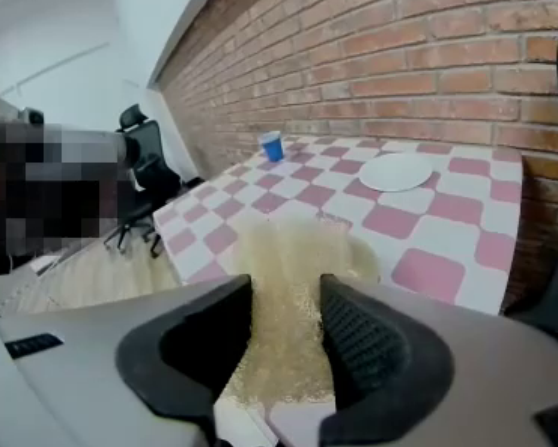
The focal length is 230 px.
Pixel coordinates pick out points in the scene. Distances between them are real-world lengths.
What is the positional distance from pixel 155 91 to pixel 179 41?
1.50m

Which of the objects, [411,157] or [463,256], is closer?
[463,256]

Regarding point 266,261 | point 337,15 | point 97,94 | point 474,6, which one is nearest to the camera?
point 266,261

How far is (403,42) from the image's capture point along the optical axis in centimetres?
36.8

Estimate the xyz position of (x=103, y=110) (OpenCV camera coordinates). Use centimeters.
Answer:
(-220.3, -125.9, 218.9)

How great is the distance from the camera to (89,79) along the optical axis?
1.94 m

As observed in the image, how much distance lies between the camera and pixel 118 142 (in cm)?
13.1

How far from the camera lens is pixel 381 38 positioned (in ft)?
1.30

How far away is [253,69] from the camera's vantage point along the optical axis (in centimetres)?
82.8

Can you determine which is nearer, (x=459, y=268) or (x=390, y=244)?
(x=459, y=268)

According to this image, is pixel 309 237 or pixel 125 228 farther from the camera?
pixel 125 228

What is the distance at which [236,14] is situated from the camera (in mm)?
670

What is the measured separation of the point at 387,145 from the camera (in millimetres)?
558

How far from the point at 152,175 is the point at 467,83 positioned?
2.11 meters

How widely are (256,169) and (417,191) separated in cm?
48.9

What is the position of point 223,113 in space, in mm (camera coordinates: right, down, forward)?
(-358, -674, 1299)

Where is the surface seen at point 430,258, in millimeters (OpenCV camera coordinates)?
(201, 55, 280)

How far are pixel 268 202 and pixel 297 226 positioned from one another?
408mm

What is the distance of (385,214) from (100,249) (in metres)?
3.11

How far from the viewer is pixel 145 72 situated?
183.6cm

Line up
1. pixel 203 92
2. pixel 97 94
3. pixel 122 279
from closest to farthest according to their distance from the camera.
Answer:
1. pixel 203 92
2. pixel 122 279
3. pixel 97 94

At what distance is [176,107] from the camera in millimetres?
2104

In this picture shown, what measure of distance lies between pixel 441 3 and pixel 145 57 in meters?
2.30
